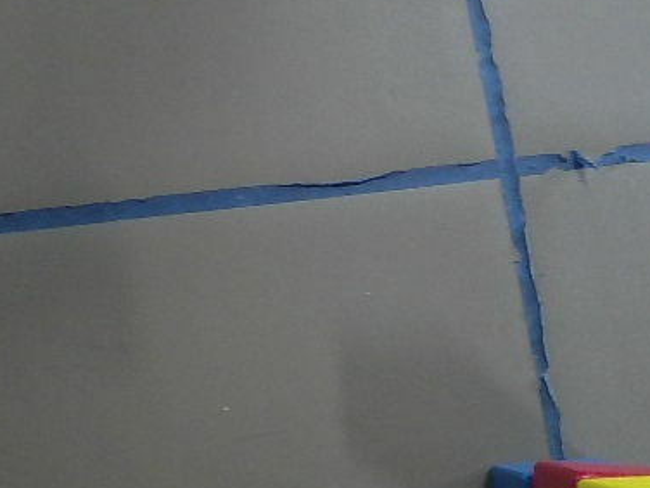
Input: What's the camera depth reading for the spot at pixel column 557, row 78?
Output: 41.8 centimetres
Input: What's the depth to the spot at pixel column 256, row 37?
Output: 41.0 centimetres
Input: Distance between the spot at pixel column 256, row 37 and the spot at pixel column 374, row 378 please
Output: 18.0 centimetres
Input: Estimate how far from the lens the spot at pixel column 374, row 378 is.
Output: 38.3 centimetres
Input: In this picture, how far from the camera is the spot at pixel column 529, row 435?
Output: 38.3 centimetres
Input: What is the depth value of the spot at pixel column 142, row 255?
Output: 38.6 centimetres
Input: Compute the depth of the spot at pixel column 282, row 289 in camera coordinates.
Output: 38.8 centimetres
